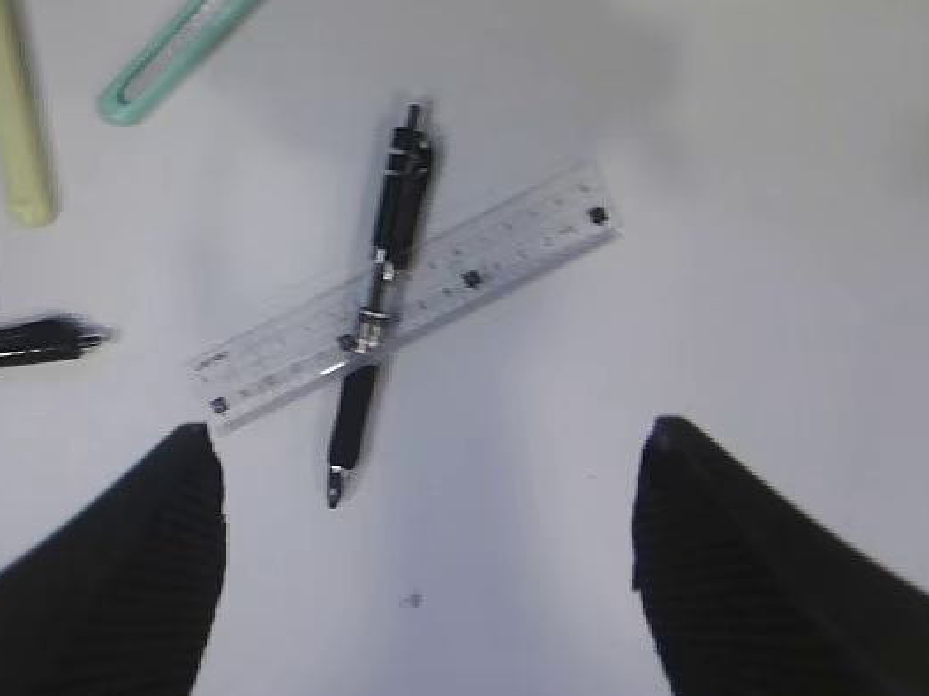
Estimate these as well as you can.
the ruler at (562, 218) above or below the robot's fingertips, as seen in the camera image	above
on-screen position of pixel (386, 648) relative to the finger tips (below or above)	below
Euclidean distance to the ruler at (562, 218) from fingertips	7.6 in
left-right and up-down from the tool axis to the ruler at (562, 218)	2.1 in right, then 1.5 in down
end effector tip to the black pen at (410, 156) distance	7.6 in
